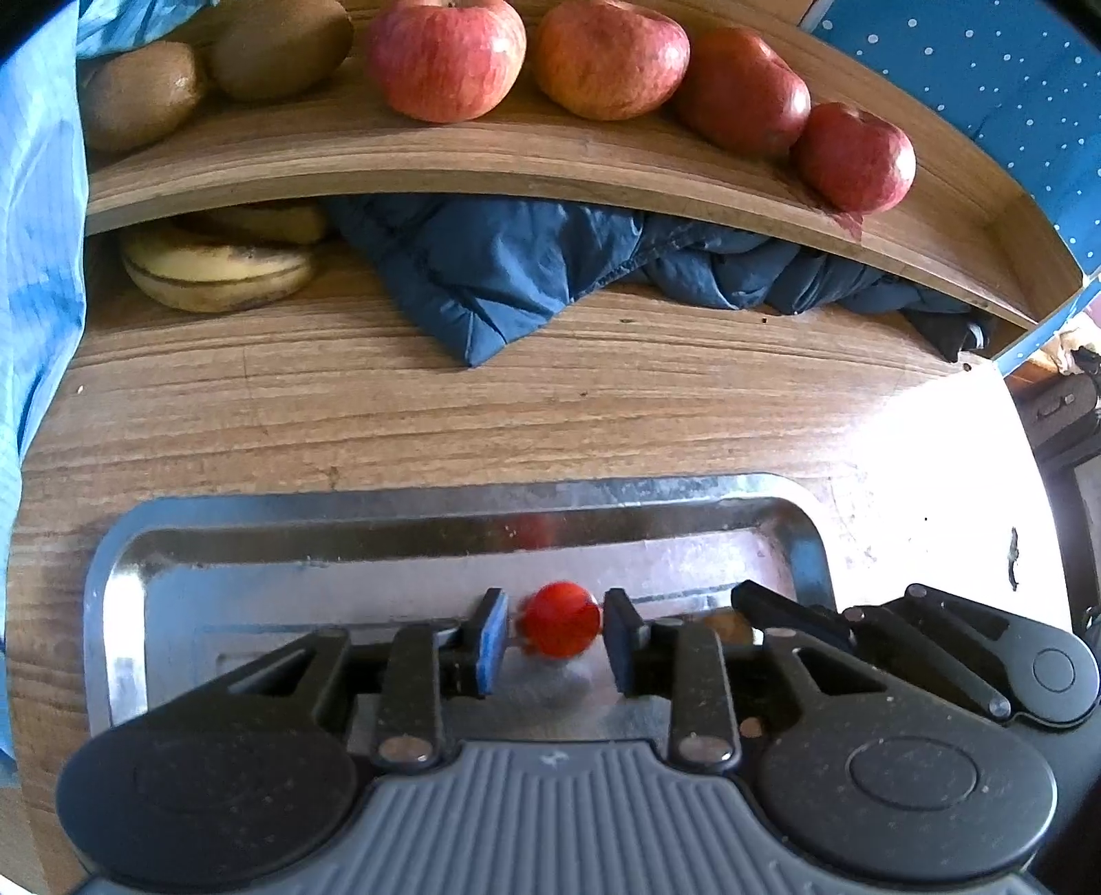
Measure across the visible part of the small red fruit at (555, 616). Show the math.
True span ≈ 2.6 cm
Endpoints: (540, 588), (577, 656)
Span in pixels = √((577 - 540)² + (656 - 588)²) = 77 px
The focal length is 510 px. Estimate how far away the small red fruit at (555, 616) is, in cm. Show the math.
Depth = focal length × true span / span in pixels = 510 × 2.6 / 77 = 17.2 cm
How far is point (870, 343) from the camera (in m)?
0.281
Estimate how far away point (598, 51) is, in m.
0.146
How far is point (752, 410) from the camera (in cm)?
23.3
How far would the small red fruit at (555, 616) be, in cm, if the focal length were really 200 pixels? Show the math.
Depth = focal length × true span / span in pixels = 200 × 2.6 / 77 = 6.8 cm
